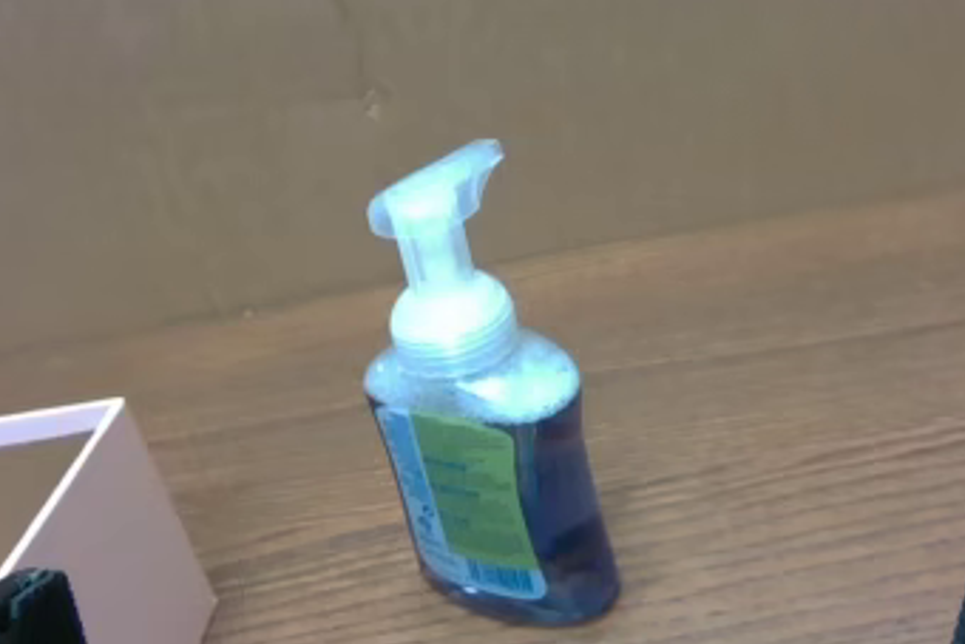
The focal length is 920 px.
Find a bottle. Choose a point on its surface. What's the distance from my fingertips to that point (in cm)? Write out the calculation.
Where the fingertips would meet: pixel (500, 626), depth ≈ 9.5 cm
Bottle: pixel (469, 381), depth ≈ 30.3 cm
Ahead = object depth - fingertip depth = 30.3 - 9.5 = 20.8 cm
Right of the fingertips ≈ -1.1 cm
Down from the fingertips ≈ -0.4 cm
Straight-line distance = √(ahead² + right² + down²) = √(20.8² + (-1.1)² + (-0.4)²) = 20.8 cm
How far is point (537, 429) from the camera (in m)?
0.301
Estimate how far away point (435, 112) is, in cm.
59.0
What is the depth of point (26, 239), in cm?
63.7
